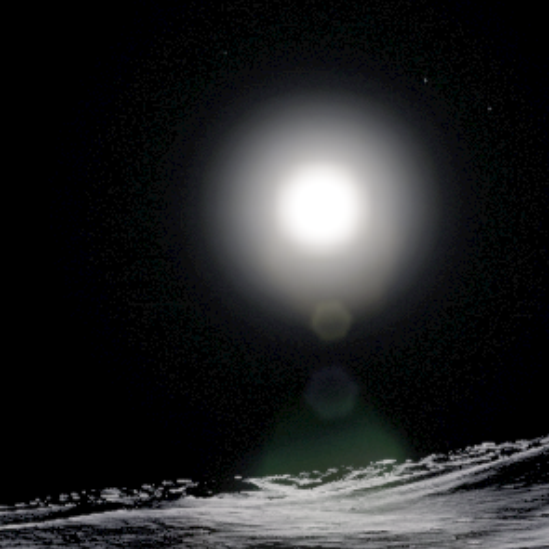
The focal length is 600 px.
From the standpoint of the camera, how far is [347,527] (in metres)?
23.7

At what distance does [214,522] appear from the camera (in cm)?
2751

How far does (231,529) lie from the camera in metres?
25.1

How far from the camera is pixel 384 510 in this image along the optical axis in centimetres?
2910

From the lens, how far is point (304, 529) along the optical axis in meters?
23.9

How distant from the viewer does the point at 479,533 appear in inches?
770

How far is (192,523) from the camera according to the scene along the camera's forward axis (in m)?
27.0

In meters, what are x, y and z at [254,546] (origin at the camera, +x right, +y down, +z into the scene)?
(-0.70, 10.21, 20.86)

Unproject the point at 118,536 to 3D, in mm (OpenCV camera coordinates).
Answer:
(-6680, 11661, 25188)

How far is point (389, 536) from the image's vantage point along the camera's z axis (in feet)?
67.4

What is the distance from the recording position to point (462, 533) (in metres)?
19.9
